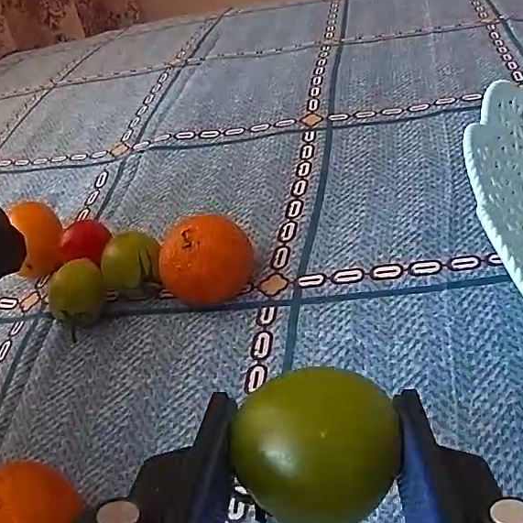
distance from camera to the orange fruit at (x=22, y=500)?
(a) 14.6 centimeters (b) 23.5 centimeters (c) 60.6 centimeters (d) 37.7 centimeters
a
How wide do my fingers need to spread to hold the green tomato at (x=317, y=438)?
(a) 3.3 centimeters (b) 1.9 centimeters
a
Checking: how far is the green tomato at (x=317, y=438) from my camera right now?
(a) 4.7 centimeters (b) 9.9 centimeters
b
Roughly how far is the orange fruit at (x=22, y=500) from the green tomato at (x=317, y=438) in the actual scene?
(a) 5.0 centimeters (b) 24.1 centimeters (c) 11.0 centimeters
c
